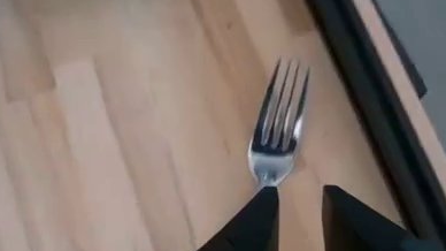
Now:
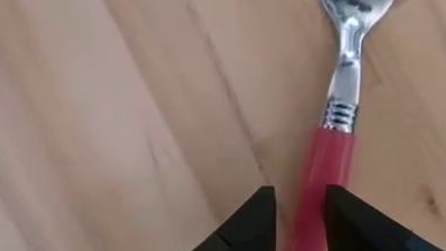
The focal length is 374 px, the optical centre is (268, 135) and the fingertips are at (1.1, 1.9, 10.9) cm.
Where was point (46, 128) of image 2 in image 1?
[72, 227]
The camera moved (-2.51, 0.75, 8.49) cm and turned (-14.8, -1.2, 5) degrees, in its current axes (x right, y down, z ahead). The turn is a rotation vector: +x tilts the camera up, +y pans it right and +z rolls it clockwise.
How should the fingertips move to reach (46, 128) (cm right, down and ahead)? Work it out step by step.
Same point in image 1: (72, 227)
Lens distortion: small
With the camera's turn undone = (72, 227) rotated by (14.8, 1.2, -5) degrees = (93, 144)
Parallax in x = 93 - 46 = 47 px
Pixels from centre = 93 - 268 = -175 px
Depth = (focal length * move right - pixels from centre * move ahead) / parallax = (374 * (-2.51) - (-175) * 8.49) / 47 = (-938.74 - (-1485.75)) / 47 = 547.01 / 47 = 11.6 cm
Right of the camera = (x - centre x) * depth / focal length = (46 - 268) * 11.6 / 374 = -6.9 cm
Down from the camera = (y - centre y) * depth / focal length = (128 - 135) * 11.6 / 374 = -0.2 cm
Offset = (right, down, depth) - fingertips = (-6.9, -0.2, 11.6) - (1.1, 1.9, 10.9) = (-8.0, -2.1, 0.7) cm
Is that point where the fingertips would close? no
